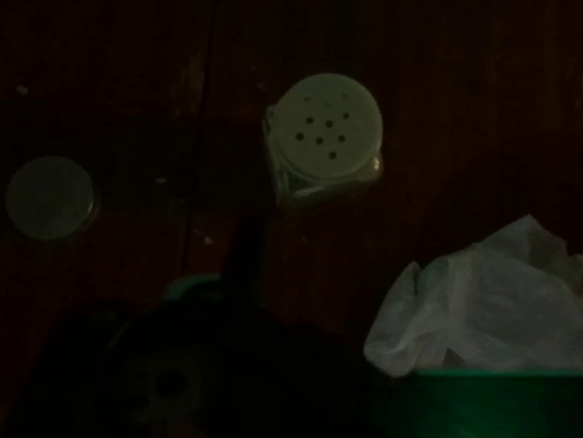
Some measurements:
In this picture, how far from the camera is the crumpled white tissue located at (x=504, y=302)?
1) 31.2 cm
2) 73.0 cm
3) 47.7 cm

1) 31.2 cm

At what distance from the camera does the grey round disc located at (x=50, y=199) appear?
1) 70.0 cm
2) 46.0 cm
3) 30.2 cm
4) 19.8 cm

3) 30.2 cm

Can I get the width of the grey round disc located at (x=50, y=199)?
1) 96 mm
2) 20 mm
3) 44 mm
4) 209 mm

3) 44 mm

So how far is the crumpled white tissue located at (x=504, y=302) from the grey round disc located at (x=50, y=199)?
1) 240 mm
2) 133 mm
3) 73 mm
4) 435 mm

1) 240 mm

